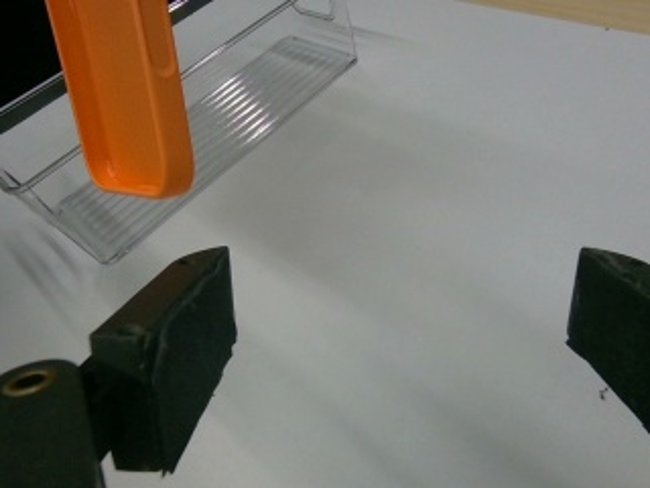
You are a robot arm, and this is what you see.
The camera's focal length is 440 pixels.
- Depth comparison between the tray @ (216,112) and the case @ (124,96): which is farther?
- The tray
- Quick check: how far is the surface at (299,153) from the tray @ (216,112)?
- 10 cm
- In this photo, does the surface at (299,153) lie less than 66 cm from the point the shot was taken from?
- Yes
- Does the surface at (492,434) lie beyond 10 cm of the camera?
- Yes
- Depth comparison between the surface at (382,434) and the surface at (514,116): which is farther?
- The surface at (514,116)
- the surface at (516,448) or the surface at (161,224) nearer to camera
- The surface at (516,448)
